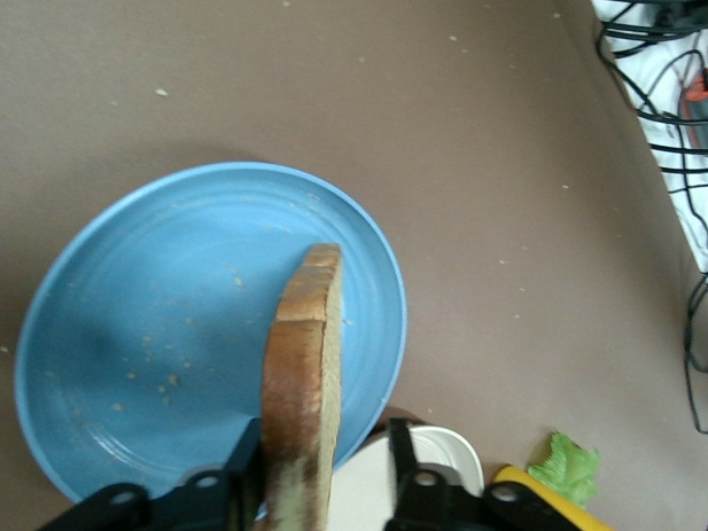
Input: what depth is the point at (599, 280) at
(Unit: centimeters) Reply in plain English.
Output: Along the camera's viewing axis, the point at (599, 280) is 45.7 cm out.
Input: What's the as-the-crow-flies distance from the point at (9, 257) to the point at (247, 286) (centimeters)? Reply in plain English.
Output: The direct distance between the point at (9, 257) and the point at (247, 286) works out to 10.4 cm.
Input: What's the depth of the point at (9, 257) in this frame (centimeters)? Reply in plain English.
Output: The estimated depth of the point at (9, 257) from the camera is 18.8 cm.
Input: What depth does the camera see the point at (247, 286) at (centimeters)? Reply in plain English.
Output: The distance between the lens and the point at (247, 286) is 24.1 cm.
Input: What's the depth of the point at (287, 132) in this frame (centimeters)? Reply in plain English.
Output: The point at (287, 132) appears at a camera distance of 24.6 cm.
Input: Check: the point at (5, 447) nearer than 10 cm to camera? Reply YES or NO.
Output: NO
